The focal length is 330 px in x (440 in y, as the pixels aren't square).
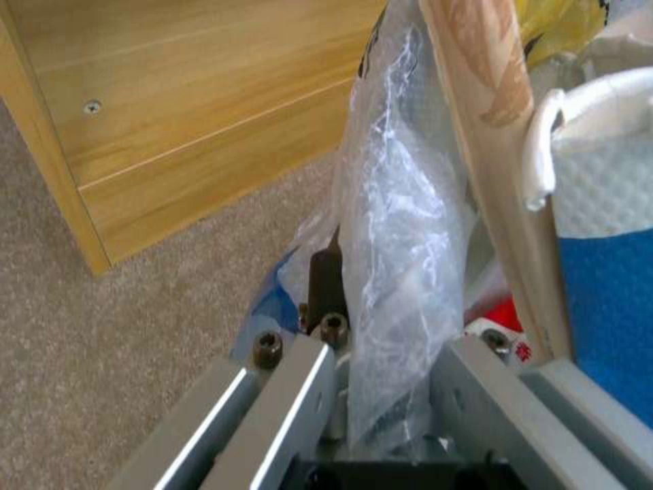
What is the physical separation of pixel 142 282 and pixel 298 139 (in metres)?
0.231

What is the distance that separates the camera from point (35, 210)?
371 millimetres

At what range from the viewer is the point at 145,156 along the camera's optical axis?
0.316 m

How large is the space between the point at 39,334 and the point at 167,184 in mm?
162

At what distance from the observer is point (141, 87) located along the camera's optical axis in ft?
1.156

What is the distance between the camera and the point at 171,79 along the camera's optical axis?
369mm

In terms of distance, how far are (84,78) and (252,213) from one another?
8.14 inches

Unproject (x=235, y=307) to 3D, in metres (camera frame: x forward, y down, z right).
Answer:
(0.375, 0.051, -0.102)

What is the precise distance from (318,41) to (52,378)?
0.430 m

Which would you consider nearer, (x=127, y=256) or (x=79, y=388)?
(x=79, y=388)

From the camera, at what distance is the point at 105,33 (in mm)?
377

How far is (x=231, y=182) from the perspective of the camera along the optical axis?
40.8 centimetres

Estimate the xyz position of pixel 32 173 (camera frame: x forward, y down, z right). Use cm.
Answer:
(39.0, -6.6, -34.8)

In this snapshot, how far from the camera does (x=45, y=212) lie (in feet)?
1.222

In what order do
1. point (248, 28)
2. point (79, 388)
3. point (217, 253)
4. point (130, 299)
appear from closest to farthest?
1. point (79, 388)
2. point (130, 299)
3. point (217, 253)
4. point (248, 28)

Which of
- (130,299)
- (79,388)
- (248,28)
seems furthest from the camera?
(248,28)

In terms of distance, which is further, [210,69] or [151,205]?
[210,69]

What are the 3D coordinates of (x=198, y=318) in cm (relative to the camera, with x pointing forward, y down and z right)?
(36.0, 5.9, -13.8)

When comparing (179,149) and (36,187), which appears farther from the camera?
(36,187)

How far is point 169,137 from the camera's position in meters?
0.333

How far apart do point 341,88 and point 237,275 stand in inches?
9.10

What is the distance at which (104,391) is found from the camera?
0.310 metres

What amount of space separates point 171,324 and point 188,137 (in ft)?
0.486
